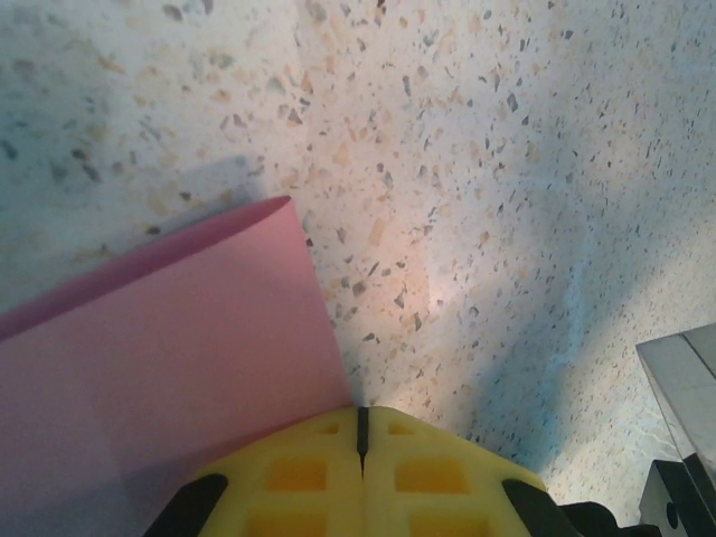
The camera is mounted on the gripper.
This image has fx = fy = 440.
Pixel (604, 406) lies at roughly 0.21 metres from the camera.
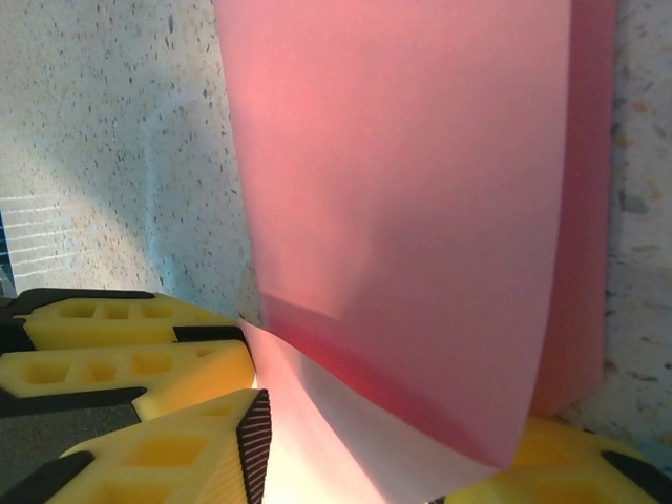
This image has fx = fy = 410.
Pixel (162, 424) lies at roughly 0.07 metres from the camera.
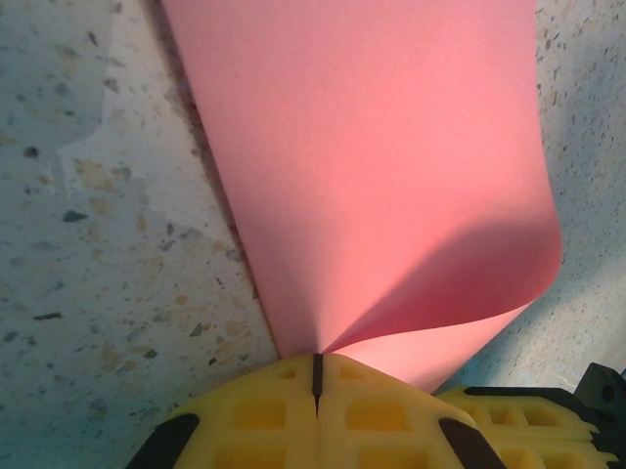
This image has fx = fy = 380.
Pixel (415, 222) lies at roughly 0.10 metres from the camera.
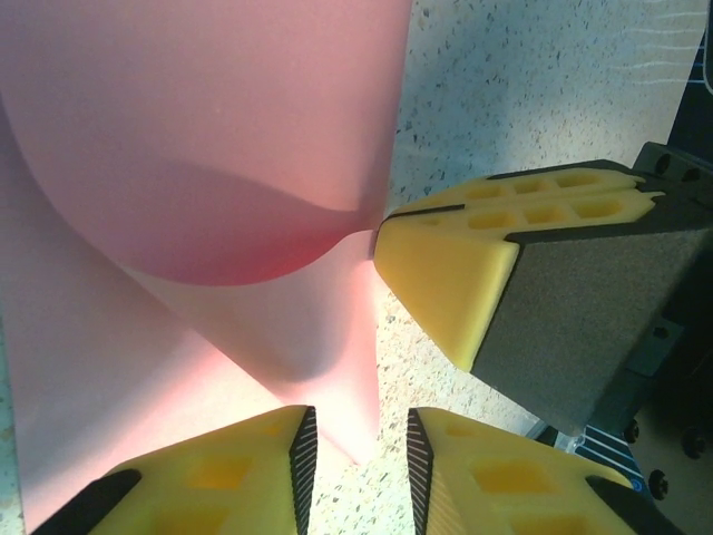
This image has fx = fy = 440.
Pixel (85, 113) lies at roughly 0.07 metres from the camera.
